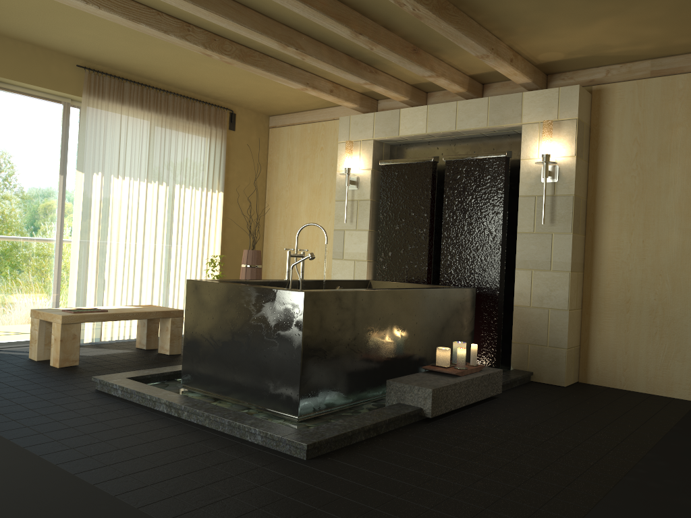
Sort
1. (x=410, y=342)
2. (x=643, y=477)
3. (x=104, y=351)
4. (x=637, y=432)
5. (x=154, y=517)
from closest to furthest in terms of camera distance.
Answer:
(x=154, y=517) → (x=643, y=477) → (x=637, y=432) → (x=410, y=342) → (x=104, y=351)

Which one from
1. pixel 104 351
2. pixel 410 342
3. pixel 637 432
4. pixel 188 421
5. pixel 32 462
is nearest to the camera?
pixel 32 462

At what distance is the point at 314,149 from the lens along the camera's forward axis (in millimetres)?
6979

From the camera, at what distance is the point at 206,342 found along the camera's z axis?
3.85 meters

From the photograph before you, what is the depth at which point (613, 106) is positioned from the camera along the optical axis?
494cm

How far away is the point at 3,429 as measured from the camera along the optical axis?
3.00 m

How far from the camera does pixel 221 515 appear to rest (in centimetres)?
216

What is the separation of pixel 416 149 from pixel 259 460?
4.04 metres

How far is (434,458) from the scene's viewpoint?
9.52 feet

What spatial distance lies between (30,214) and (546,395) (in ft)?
15.3

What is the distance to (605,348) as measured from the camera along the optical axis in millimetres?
4906

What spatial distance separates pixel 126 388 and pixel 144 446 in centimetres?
92

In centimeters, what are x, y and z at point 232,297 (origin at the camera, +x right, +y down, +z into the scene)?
(-70, 29, 371)

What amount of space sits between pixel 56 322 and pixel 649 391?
4632 mm

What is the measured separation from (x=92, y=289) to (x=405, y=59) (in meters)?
3.56

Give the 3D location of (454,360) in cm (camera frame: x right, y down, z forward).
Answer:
(77, 78, 421)

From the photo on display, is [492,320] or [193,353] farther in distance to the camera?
[492,320]

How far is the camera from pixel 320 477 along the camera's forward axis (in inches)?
101

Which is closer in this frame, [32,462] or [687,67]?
[32,462]

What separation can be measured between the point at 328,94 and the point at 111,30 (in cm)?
200

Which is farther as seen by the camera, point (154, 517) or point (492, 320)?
point (492, 320)

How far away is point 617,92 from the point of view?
16.2ft

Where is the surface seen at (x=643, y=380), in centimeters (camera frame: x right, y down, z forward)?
(235, 103, 472)
